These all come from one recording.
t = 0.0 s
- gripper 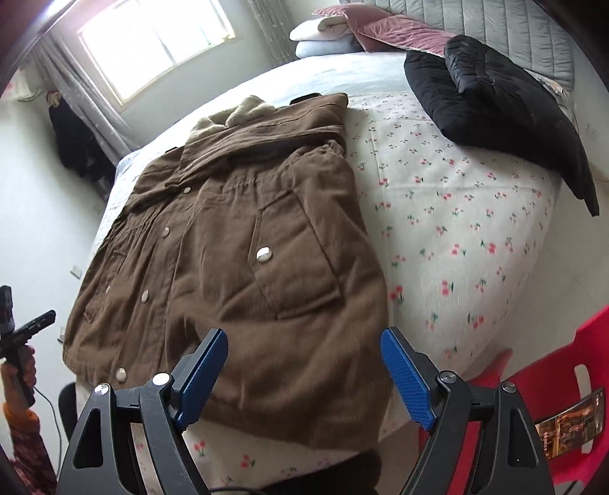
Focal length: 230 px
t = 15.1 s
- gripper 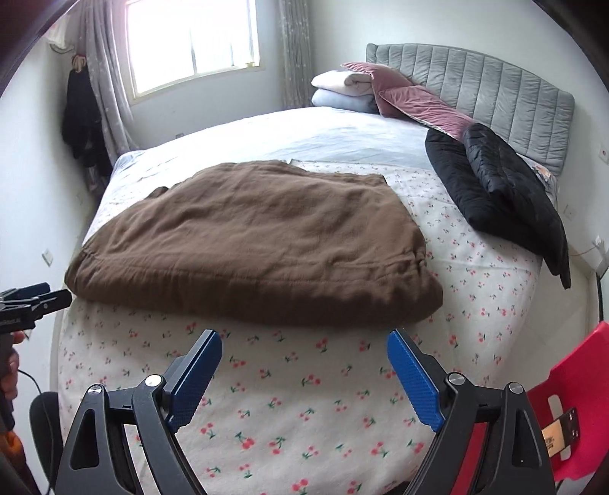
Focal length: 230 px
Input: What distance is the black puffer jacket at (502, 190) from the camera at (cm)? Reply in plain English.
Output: 31.0 cm from the camera.
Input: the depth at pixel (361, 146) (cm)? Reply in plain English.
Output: Roughly 71.5 cm.
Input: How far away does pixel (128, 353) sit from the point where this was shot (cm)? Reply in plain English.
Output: The camera is 21.5 cm from pixel (128, 353).
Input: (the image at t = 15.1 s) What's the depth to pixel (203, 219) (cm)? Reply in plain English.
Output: Roughly 32.9 cm from the viewpoint.
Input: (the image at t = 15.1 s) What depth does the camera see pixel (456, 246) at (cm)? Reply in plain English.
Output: Approximately 34.0 cm.
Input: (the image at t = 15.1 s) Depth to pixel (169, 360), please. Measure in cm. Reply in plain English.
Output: Depth: 21.6 cm.
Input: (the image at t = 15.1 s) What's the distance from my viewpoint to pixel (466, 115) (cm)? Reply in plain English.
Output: That's 101.5 cm.
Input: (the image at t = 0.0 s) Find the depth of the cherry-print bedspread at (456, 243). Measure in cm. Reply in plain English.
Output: 18.9 cm.
